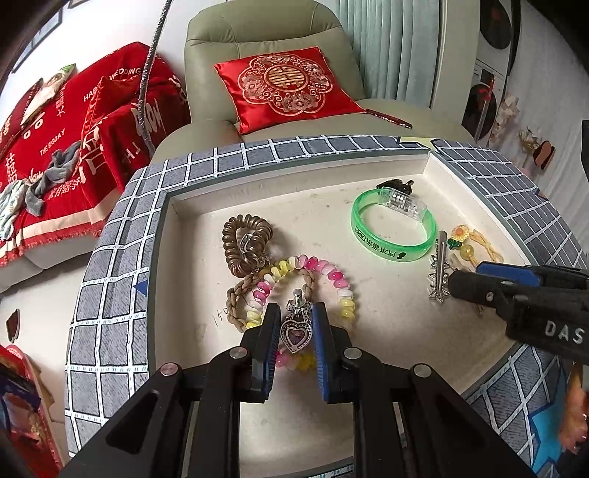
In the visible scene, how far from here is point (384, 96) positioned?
2.791 ft

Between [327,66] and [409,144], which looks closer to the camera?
[409,144]

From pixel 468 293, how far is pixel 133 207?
34.1cm

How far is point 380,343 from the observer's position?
4.89 inches

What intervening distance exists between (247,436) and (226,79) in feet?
2.919

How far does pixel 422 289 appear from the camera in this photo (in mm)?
145

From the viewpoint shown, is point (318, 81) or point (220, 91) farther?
point (220, 91)

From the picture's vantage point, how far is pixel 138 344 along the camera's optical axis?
0.415 ft

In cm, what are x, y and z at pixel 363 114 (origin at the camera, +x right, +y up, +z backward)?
(21.4, 44.3, -61.4)

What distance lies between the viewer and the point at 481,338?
11.7cm

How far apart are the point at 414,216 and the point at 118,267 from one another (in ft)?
0.935

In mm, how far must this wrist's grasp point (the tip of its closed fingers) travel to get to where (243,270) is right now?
44

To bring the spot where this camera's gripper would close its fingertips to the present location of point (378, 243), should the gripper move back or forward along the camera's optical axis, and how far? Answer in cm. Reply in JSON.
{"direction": "forward", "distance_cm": 2.7}

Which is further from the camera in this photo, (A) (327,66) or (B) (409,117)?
(A) (327,66)

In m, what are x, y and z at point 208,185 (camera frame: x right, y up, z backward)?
(-0.077, 0.058, -0.183)

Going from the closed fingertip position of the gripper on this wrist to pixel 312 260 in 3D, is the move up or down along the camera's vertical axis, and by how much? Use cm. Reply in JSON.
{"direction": "up", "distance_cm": 2.9}

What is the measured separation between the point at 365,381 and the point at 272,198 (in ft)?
0.584

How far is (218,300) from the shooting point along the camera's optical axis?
0.145 meters

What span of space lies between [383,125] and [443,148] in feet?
0.986

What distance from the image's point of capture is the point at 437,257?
15.4cm

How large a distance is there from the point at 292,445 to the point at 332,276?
0.107m

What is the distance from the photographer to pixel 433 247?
0.549 feet

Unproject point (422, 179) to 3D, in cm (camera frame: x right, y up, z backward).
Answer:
(15.1, 8.7, -23.4)

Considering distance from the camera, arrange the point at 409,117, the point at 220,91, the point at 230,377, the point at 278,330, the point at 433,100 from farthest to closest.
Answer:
the point at 433,100, the point at 220,91, the point at 409,117, the point at 278,330, the point at 230,377

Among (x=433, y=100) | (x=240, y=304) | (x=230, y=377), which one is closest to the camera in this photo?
(x=230, y=377)

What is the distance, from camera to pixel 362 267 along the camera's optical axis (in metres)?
0.158

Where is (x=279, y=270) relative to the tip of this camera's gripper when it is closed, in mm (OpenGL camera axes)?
(-11, 22, -15)
